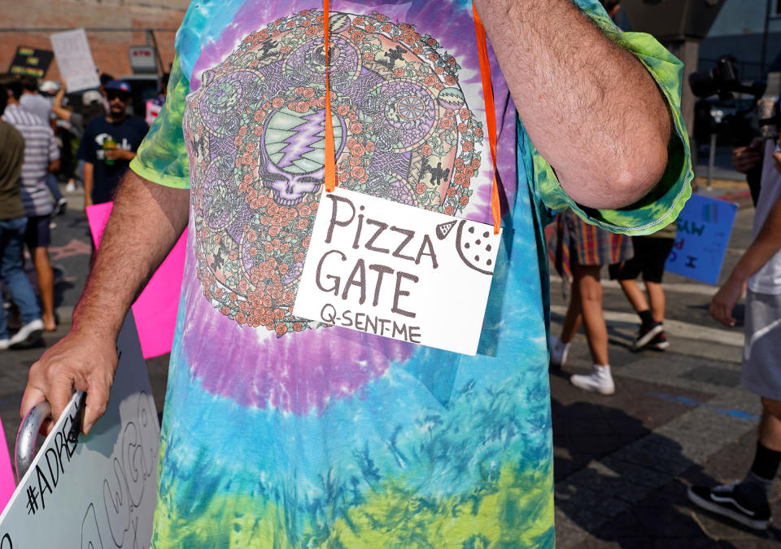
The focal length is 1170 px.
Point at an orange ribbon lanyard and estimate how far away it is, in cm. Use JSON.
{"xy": [488, 113], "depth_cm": 122.3}
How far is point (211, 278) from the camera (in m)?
1.307
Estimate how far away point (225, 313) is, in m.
1.286
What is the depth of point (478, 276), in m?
1.182
